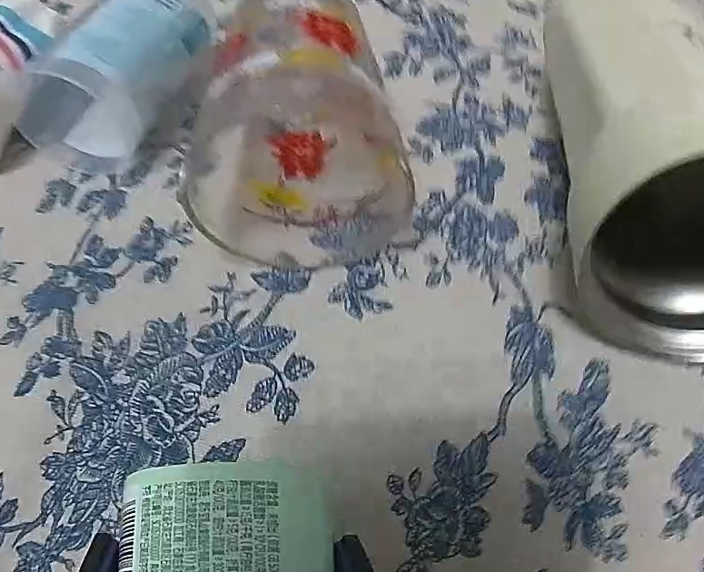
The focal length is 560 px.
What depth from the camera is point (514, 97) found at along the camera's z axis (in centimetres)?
23.4

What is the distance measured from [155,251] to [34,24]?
0.484 feet

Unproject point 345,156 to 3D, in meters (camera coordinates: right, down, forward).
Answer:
(-0.001, -0.047, 0.201)

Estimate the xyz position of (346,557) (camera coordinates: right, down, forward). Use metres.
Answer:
(0.000, 0.052, 0.100)

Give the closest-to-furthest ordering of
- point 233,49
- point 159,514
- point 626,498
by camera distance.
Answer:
point 159,514 → point 626,498 → point 233,49

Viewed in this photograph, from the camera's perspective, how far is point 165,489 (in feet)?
0.311

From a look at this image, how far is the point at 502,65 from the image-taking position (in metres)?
0.246

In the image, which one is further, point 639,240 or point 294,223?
point 294,223

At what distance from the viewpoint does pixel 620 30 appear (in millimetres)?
156

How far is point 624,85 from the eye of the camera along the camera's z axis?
0.140m

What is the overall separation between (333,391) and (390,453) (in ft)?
0.081

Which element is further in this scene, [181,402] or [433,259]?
[433,259]

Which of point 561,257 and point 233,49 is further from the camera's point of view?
point 561,257

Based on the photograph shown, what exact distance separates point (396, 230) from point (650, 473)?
0.115 m

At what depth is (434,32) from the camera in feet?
0.850

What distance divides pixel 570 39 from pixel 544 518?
0.160 m

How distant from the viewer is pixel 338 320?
0.174 meters

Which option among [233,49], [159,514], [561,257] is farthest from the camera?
[561,257]

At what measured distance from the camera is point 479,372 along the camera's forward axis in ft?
0.544

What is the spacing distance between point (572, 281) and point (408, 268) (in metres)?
0.058

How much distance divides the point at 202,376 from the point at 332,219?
0.228ft

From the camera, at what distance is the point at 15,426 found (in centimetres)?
15.3

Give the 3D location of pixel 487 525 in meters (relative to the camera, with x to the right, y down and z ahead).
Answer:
(0.040, 0.063, 0.142)
